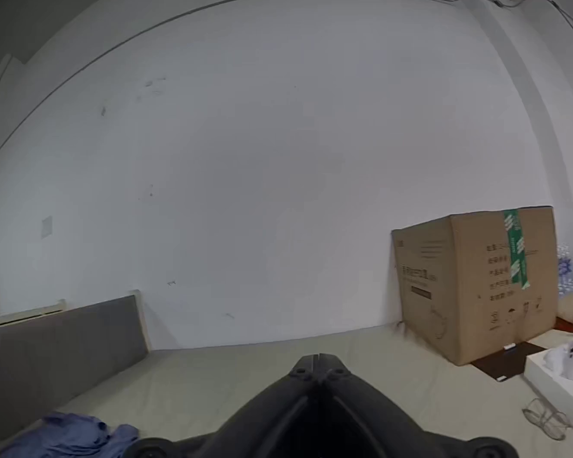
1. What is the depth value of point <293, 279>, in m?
1.249 metres
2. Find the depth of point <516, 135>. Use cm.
115.5 centimetres
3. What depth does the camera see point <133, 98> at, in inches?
58.7 inches
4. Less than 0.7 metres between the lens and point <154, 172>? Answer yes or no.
no
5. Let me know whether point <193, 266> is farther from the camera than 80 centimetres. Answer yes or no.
yes
